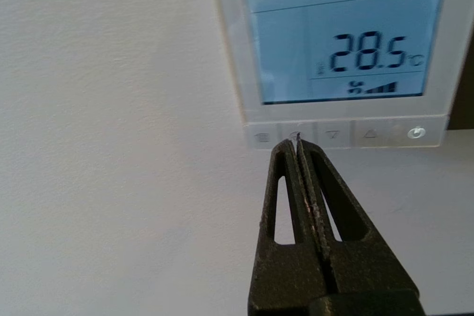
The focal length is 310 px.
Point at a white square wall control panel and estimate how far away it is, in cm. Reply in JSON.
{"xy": [452, 65], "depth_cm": 11.1}
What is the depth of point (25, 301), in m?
0.312
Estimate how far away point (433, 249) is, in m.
0.185
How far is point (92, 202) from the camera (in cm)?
21.0
